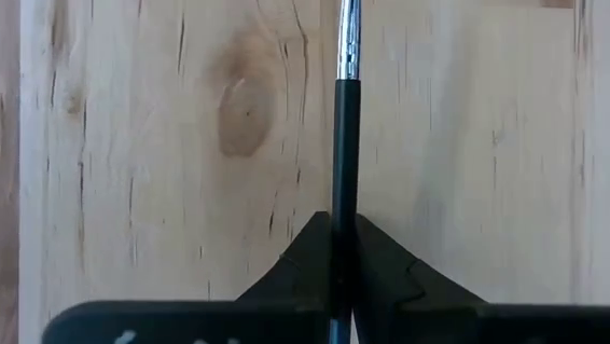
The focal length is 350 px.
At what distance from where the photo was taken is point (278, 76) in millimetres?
96

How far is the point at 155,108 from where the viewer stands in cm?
9.3

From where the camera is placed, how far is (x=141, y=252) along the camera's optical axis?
9.4cm

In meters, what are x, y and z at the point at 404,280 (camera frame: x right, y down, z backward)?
(0.019, 0.020, -0.065)

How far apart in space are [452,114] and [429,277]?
0.174 ft

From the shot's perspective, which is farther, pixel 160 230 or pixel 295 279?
pixel 160 230

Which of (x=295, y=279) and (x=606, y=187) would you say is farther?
(x=606, y=187)

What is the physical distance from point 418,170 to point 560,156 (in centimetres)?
4.5

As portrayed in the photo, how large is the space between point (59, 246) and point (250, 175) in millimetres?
53

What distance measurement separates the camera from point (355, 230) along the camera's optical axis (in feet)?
0.300

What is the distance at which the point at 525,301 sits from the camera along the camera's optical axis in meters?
0.103

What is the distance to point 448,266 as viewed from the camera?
0.101 meters

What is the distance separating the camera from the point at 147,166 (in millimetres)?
93

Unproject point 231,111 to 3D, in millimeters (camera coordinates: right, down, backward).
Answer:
(-20, -16, -95)

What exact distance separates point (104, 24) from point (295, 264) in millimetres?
79

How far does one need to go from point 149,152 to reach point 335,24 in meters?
0.061

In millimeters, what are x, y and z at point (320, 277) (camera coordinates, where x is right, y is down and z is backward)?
(3, 20, -66)

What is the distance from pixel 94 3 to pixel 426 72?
91mm

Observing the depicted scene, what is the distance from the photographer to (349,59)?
9.5cm

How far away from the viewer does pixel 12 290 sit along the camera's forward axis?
0.091 metres

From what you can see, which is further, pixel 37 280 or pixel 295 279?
pixel 37 280
